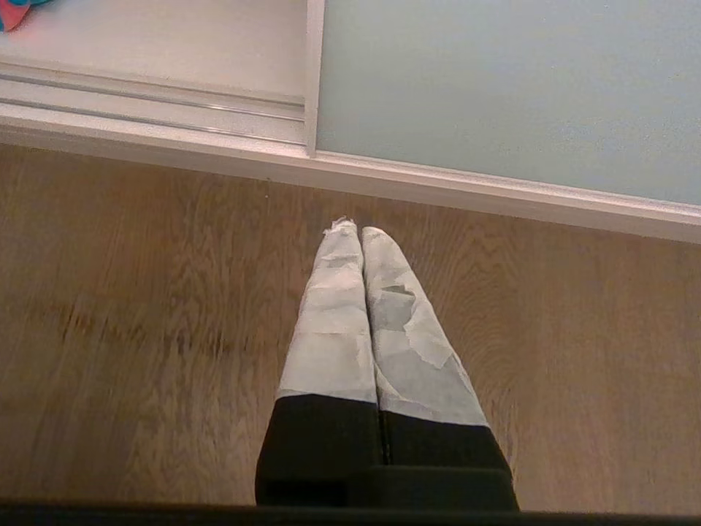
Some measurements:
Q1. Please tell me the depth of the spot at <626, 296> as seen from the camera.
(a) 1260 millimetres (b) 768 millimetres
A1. (b) 768 millimetres

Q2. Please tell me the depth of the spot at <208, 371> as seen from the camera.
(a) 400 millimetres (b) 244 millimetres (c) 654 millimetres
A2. (c) 654 millimetres

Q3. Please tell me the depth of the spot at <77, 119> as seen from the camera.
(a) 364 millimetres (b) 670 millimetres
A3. (b) 670 millimetres

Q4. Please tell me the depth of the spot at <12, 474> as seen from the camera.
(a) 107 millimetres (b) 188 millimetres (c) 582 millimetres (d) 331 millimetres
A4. (c) 582 millimetres

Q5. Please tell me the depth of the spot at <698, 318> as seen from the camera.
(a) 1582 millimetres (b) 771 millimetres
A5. (b) 771 millimetres

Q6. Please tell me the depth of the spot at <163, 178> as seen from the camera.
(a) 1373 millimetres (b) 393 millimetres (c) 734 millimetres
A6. (c) 734 millimetres

